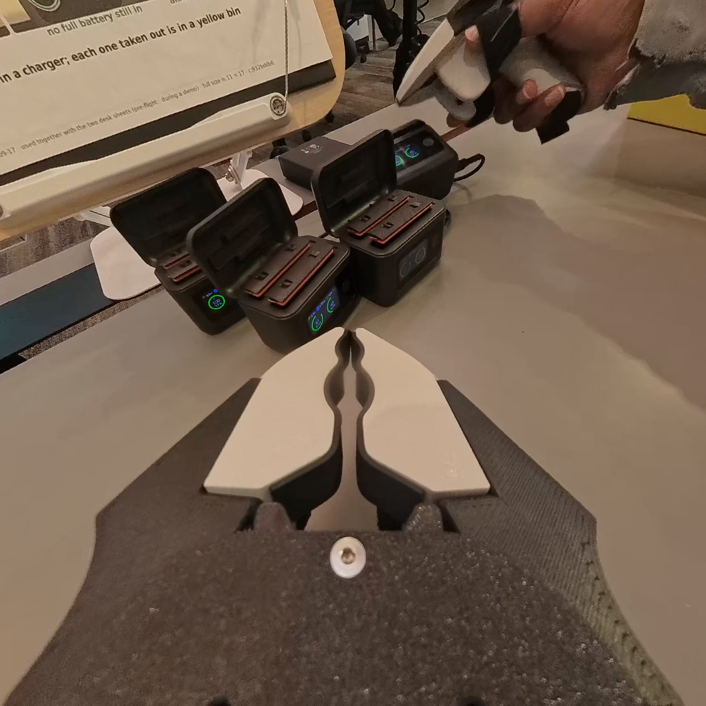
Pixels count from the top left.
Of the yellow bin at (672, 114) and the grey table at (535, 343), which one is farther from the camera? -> yellow bin
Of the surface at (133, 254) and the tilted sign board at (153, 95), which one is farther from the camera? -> surface at (133, 254)
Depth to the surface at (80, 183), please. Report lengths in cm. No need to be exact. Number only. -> 18
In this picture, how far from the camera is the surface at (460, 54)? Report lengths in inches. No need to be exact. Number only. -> 9
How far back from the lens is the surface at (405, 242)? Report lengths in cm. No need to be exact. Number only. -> 19
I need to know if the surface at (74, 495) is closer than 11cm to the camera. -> No
